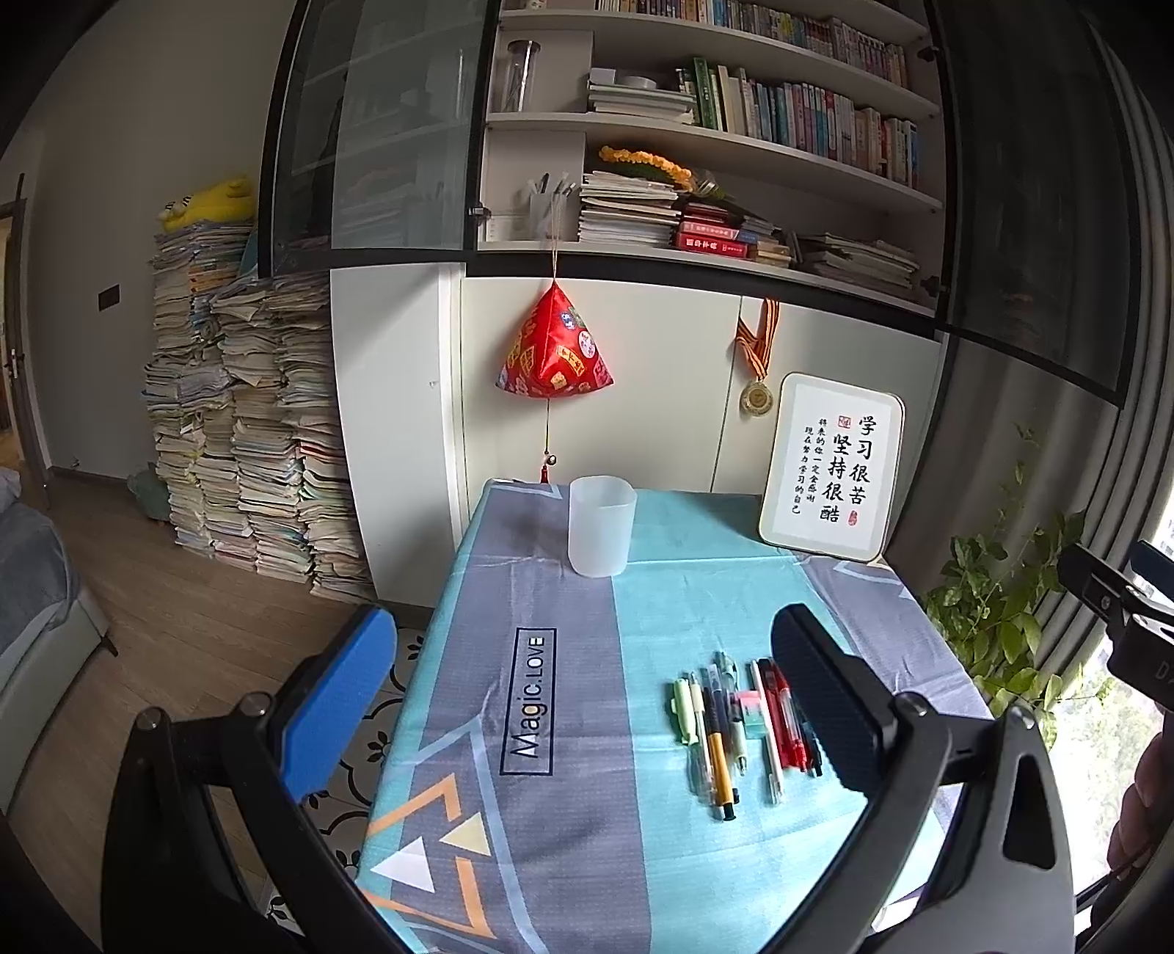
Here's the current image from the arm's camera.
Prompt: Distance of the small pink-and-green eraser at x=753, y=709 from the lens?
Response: 33.0 centimeters.

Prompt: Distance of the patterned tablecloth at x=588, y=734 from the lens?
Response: 31.6 centimeters.

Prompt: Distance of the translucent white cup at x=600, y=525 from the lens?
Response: 47.3 centimeters.

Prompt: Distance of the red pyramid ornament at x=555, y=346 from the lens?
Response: 67.7 centimeters.

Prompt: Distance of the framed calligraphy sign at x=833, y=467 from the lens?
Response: 55.0 centimeters.

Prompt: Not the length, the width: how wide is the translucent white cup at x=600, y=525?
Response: 7.0 centimeters.

